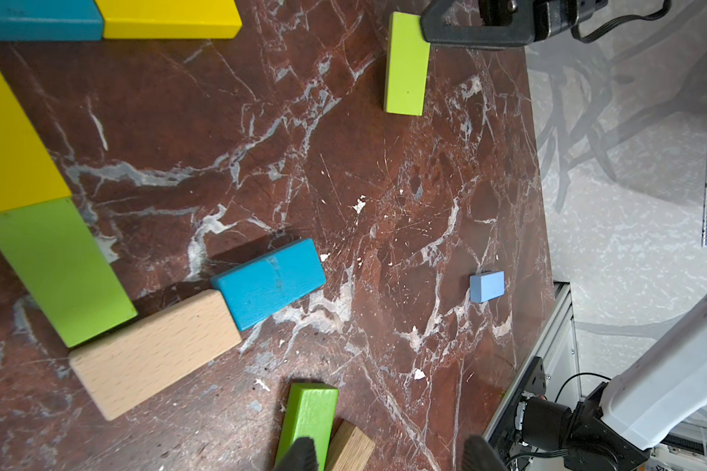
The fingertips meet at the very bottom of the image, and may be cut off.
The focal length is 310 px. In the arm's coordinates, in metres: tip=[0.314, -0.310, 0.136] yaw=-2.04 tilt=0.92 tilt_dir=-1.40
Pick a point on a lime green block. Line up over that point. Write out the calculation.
Lime green block: at (41, 236)
Going straight down, the gripper lands at: (235, 374)
Gap right in the picture ≈ -0.076 m
Gap up in the picture ≈ 0.066 m
Picture right, in the arm's axes = (cos(yaw), sin(yaw)) = (cos(-2.04), sin(-2.04)) = (-0.452, -0.892)
Picture up, in the arm's axes = (-sin(yaw), cos(yaw)) = (0.892, -0.452)
Move = gap right * picture right + gap up * picture up = -0.076 * (-0.452, -0.892) + 0.066 * (0.892, -0.452) = (0.093, 0.038) m
Target = tip + move = (0.314, -0.310) + (0.093, 0.038) = (0.407, -0.272) m
Distance to move = sqrt(0.093^2 + 0.038^2) = 0.100 m
Lined up to begin with (within 0.02 m)? 0.100 >= 0.02, so no
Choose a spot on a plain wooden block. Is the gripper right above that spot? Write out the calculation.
Plain wooden block: at (131, 363)
Going straight down, the gripper lands at: (235, 374)
Gap right in the picture ≈ -0.050 m
Gap up in the picture ≈ 0.016 m
Picture right, in the arm's axes = (cos(yaw), sin(yaw)) = (cos(-2.04), sin(-2.04)) = (-0.452, -0.892)
Picture up, in the arm's axes = (-sin(yaw), cos(yaw)) = (0.892, -0.452)
Move = gap right * picture right + gap up * picture up = -0.050 * (-0.452, -0.892) + 0.016 * (0.892, -0.452) = (0.037, 0.037) m
Target = tip + move = (0.314, -0.310) + (0.037, 0.037) = (0.351, -0.273) m
Distance to move = sqrt(0.037^2 + 0.037^2) = 0.052 m
Lined up (within 0.02 m)? 0.052 >= 0.02, so no
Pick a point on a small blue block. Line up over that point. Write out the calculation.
Small blue block: at (260, 286)
Going straight down, the gripper lands at: (235, 374)
Gap right in the picture ≈ 0.006 m
Gap up in the picture ≈ 0.048 m
Picture right, in the arm's axes = (cos(yaw), sin(yaw)) = (cos(-2.04), sin(-2.04)) = (-0.452, -0.892)
Picture up, in the arm's axes = (-sin(yaw), cos(yaw)) = (0.892, -0.452)
Move = gap right * picture right + gap up * picture up = 0.006 * (-0.452, -0.892) + 0.048 * (0.892, -0.452) = (0.040, -0.027) m
Target = tip + move = (0.314, -0.310) + (0.040, -0.027) = (0.354, -0.337) m
Distance to move = sqrt(0.040^2 + (-0.027)^2) = 0.048 m
Lined up to begin with (within 0.02 m)? 0.048 >= 0.02, so no
